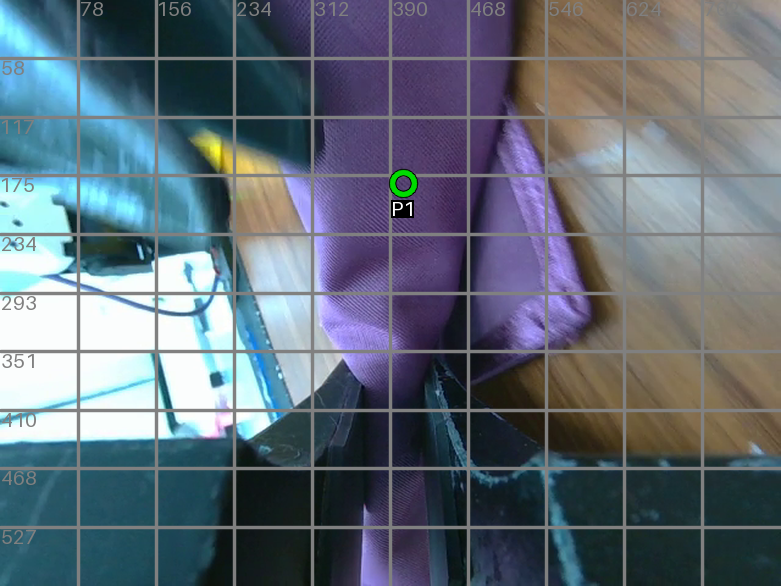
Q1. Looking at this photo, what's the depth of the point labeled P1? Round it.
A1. 4 inches

